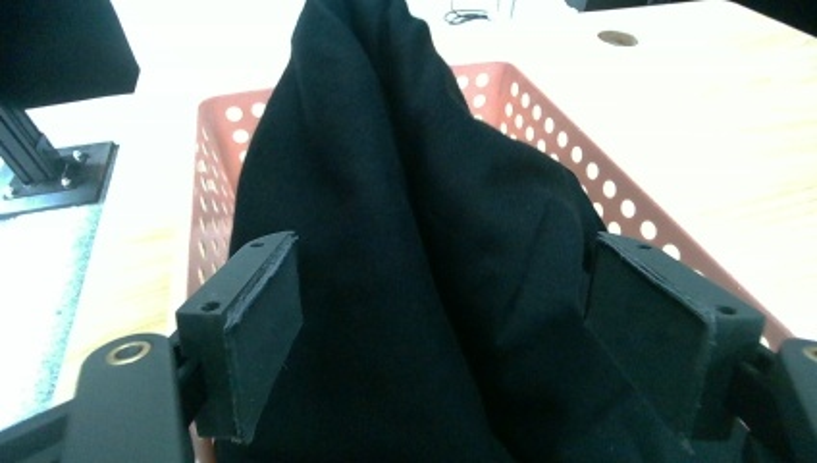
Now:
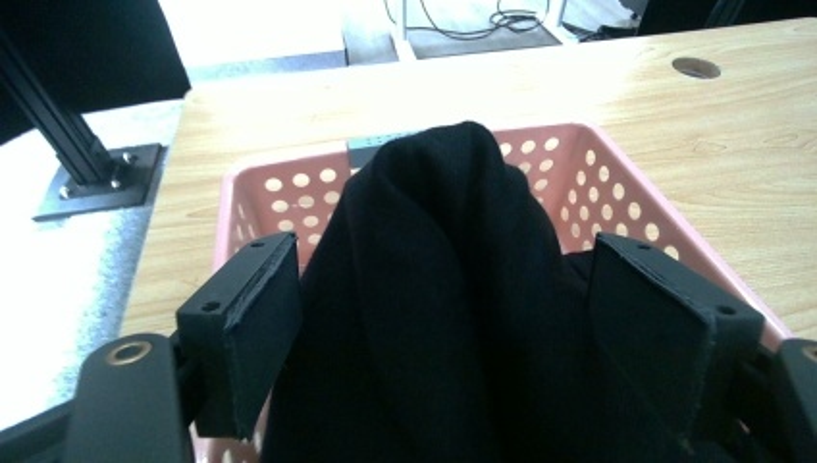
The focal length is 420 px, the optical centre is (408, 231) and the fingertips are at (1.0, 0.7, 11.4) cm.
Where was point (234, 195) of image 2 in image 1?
[198, 123]
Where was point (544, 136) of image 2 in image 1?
[474, 73]
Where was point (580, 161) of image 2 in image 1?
[508, 95]
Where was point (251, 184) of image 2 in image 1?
[213, 111]
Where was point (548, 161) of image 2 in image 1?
[480, 96]
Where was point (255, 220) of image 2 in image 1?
[218, 148]
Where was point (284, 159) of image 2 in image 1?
[243, 90]
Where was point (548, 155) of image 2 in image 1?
[479, 91]
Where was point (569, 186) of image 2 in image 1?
[501, 118]
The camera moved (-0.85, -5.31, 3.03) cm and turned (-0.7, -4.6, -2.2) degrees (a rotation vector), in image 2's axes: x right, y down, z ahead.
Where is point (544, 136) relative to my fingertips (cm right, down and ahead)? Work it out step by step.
Same point in image 1: (474, 73)
Lens distortion: small
Corrected for the turn = (474, 73) rotated by (0.7, 4.6, 2.2) degrees = (516, 68)
Parallax in y = 68 - 136 = -68 px
Pixels from centre = 68 - 231 = -163 px
Depth = (focal length * move down - pixels from centre * move ahead) / parallax = (420 * (-5.31) - (-163) * 3.03) / (-68) = (-2230.2 - (-493.89)) / (-68) = -1736.31 / (-68) = 25.5 cm
Right of the camera = (x - centre x) * depth / focal length = (544 - 408) * 25.5 / 420 = 8.3 cm
Down from the camera = (y - centre y) * depth / focal length = (136 - 231) * 25.5 / 420 = -5.8 cm
From the fingertips = (right, down, depth) - fingertips = (8.3, -5.8, 25.5) - (1.0, 0.7, 11.4) = (7.3, -6.5, 14.1) cm
Is that point where the fingertips would close? no
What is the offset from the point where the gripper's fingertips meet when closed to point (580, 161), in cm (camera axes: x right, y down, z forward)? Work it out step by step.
Same point in image 1: (508, 95)
Lens distortion: small
Corrected for the turn = (508, 95) rotated by (0.7, 4.6, 2.2) degrees = (550, 91)
Parallax in y = 91 - 161 = -70 px
Pixels from centre = 91 - 231 = -140 px
Depth = (focal length * move down - pixels from centre * move ahead) / parallax = (420 * (-5.31) - (-140) * 3.03) / (-70) = (-2230.2 - (-424.2)) / (-70) = -1806 / (-70) = 25.8 cm
Right of the camera = (x - centre x) * depth / focal length = (580 - 408) * 25.8 / 420 = 10.6 cm
Down from the camera = (y - centre y) * depth / focal length = (161 - 231) * 25.8 / 420 = -4.3 cm
From the fingertips = (right, down, depth) - fingertips = (10.6, -4.3, 25.8) - (1.0, 0.7, 11.4) = (9.6, -5.0, 14.4) cm
Is that point where the fingertips would close? no
